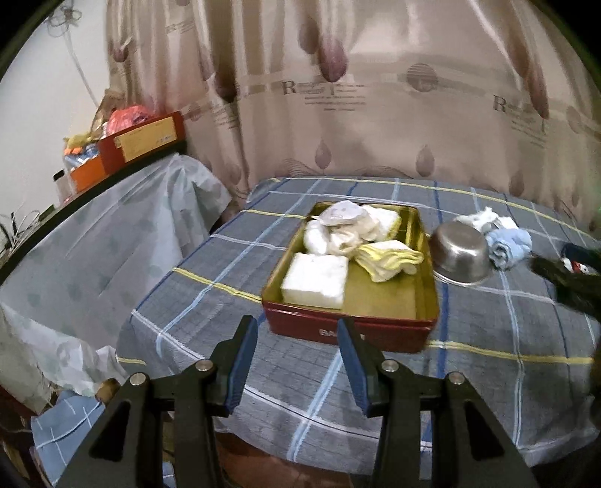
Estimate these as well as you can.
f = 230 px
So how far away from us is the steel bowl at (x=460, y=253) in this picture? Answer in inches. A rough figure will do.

10 inches

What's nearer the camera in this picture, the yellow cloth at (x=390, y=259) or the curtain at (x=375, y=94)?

the yellow cloth

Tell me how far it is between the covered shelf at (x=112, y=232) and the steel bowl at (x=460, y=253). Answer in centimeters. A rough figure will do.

86 centimeters

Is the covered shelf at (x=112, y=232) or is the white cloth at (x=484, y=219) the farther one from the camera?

the covered shelf

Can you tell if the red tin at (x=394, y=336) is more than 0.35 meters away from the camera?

nope

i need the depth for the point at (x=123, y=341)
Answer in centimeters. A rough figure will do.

32 centimeters

